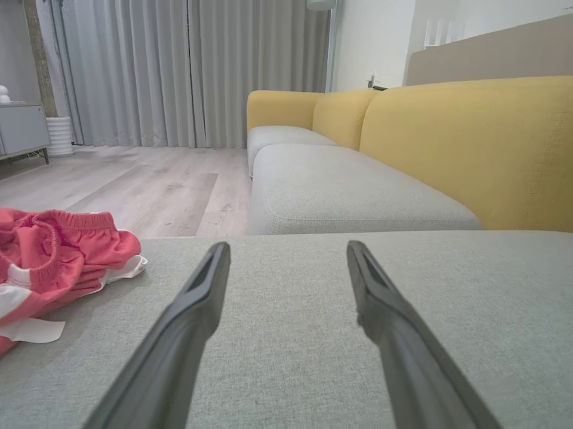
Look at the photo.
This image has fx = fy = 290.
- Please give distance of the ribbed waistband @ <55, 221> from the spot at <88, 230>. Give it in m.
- 0.031 m
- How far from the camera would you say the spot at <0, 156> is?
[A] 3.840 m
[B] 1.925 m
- [B] 1.925 m
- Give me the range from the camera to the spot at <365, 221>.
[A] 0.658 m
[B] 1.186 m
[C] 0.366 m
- [A] 0.658 m
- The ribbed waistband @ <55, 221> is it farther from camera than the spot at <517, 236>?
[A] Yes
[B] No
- [B] No
